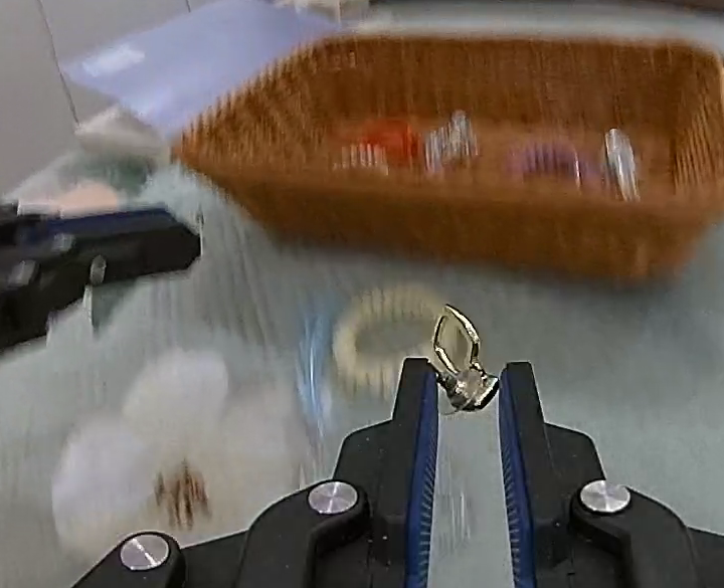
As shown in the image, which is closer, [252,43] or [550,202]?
[550,202]

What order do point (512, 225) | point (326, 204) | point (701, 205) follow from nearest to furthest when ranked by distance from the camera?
1. point (701, 205)
2. point (512, 225)
3. point (326, 204)

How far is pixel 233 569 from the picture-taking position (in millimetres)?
77

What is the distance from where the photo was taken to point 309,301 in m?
0.31

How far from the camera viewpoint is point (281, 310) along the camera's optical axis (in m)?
0.31

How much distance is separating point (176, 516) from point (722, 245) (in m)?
0.28

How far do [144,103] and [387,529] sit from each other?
0.48 m

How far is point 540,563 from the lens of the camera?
0.242ft

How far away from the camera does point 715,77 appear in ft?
0.92

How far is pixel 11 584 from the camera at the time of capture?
20.9 cm

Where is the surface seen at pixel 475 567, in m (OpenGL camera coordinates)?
(0.033, -0.090, -0.186)

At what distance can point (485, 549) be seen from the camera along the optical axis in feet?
0.62

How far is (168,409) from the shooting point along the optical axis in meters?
0.27

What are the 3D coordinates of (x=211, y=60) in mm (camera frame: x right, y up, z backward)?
(-145, 210, -534)

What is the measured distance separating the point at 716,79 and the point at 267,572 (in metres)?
0.32

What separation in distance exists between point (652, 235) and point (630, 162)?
0.08m

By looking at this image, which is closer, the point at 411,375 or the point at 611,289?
the point at 411,375

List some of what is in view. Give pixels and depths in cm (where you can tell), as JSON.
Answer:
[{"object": "cream spiral hair tie", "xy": [383, 329]}, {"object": "wicker basket", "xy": [500, 225], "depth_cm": 25.7}, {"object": "matching gold earring", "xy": [460, 350], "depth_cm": 13.7}]
